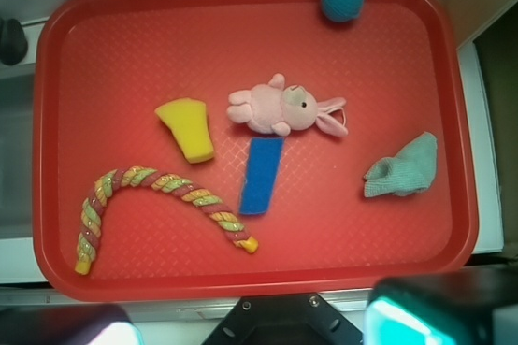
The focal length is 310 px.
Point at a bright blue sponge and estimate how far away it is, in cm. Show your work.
Pixel: (261, 177)
Endpoints: (254, 215), (268, 138)
Size in the image = sqrt((268 - 254)^2 + (215 - 138)^2) = 78 px
True size ≈ 7.3 cm
Distance from the camera = focal length * true size / size in the image = 310 * 7.3 / 78 = 29.0 cm
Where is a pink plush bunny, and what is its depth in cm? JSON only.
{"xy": [282, 110], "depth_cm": 27.7}
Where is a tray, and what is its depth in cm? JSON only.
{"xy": [114, 79], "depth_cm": 29.7}
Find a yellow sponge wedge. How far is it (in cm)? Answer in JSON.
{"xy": [186, 127], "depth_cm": 27.8}
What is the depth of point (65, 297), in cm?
29.0
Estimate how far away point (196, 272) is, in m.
0.28
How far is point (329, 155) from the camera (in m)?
0.29
